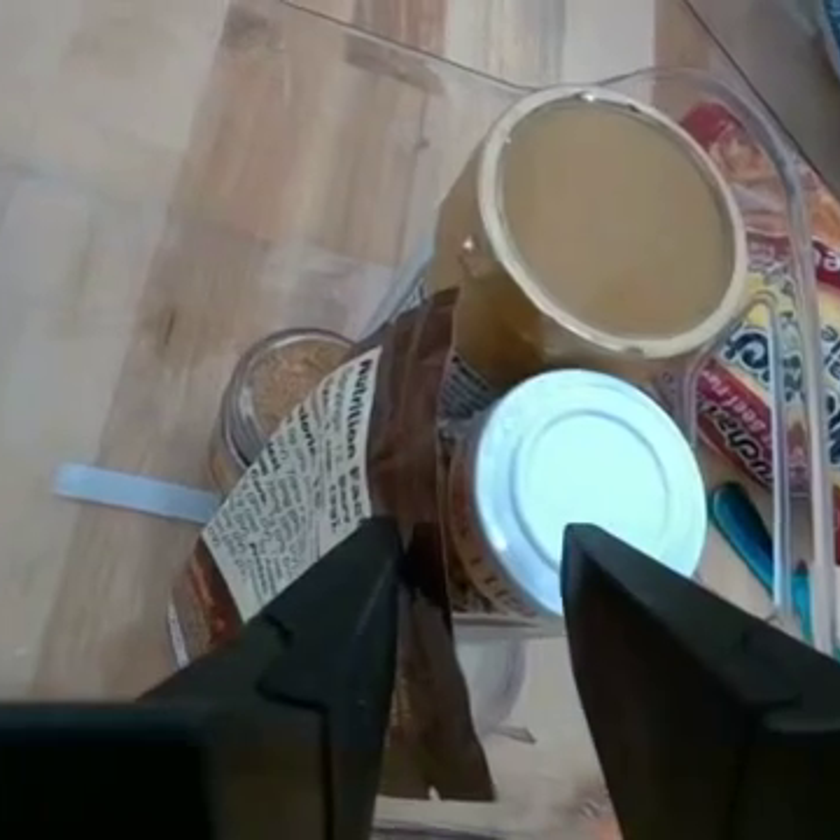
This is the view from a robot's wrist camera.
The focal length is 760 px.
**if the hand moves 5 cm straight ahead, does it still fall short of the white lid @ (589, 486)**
No

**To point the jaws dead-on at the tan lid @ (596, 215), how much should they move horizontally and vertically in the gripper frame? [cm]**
2.4 cm to the right, then 4.2 cm up

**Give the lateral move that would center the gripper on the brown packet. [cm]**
1.1 cm to the left

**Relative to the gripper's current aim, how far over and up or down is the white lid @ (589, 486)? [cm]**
1.9 cm to the right, then 0.0 cm up

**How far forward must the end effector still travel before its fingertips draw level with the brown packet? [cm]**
1.2 cm

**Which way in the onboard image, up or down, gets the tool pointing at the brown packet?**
Up

